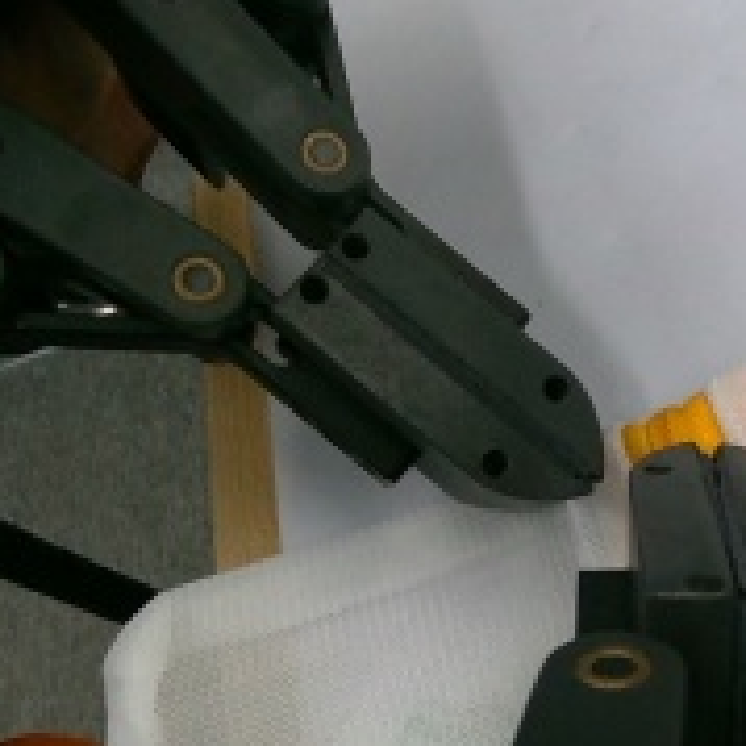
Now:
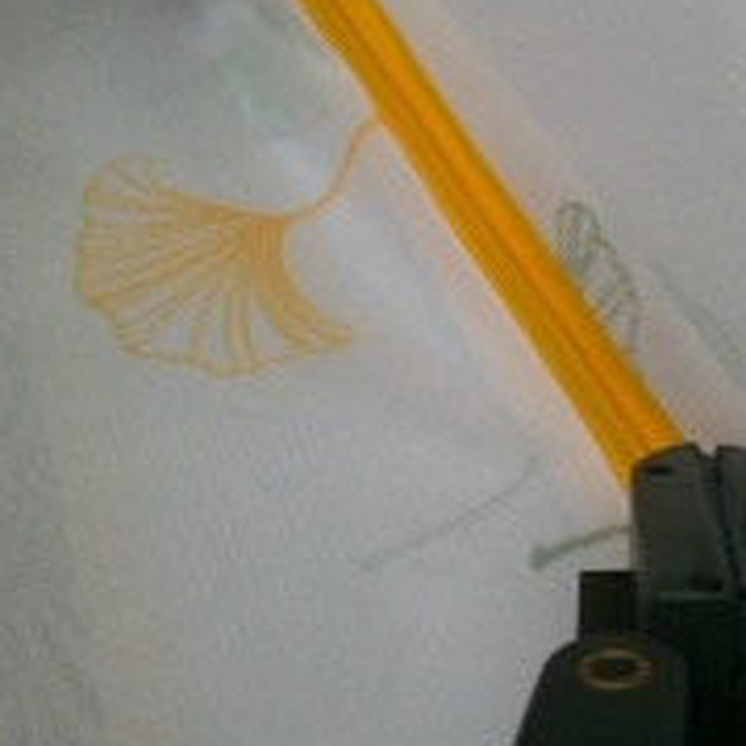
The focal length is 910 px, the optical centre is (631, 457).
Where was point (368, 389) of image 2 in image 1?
out of view
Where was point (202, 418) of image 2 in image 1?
out of view
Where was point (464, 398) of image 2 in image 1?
out of view
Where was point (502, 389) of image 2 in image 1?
out of view
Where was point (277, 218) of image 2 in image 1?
out of view
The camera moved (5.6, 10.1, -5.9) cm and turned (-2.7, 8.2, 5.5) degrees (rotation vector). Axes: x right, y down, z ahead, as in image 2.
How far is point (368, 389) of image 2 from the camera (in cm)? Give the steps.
Match in image 1: out of view, so can't triangulate
Estimated depth ≈ 12.4 cm
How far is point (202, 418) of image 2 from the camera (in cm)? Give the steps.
Match in image 1: out of view, so can't triangulate
Estimated depth ≈ 12.2 cm
